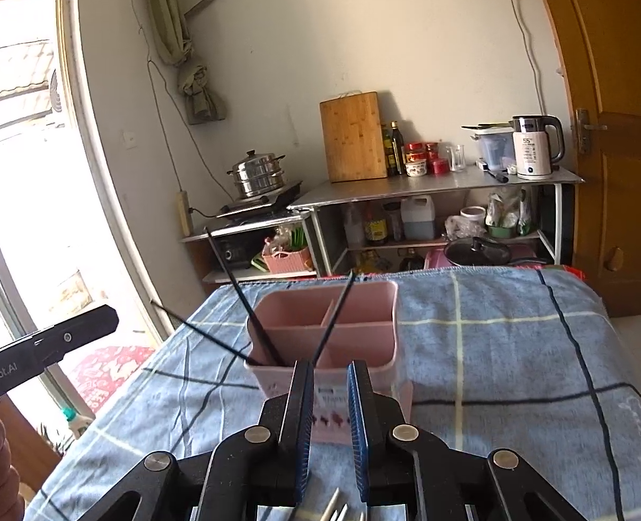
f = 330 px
Hey, which is nearer the camera, the spot at (258, 490) or the spot at (463, 26)?
[A] the spot at (463, 26)
[B] the spot at (258, 490)

B

What's the distance between the spot at (97, 423) and the spot at (223, 120)?
[A] 1.775 m
[B] 2.862 m

A

Depth reading at the spot at (465, 484)?
[A] 0.221 m
[B] 0.113 m
[C] 0.057 m
[D] 0.434 m

C

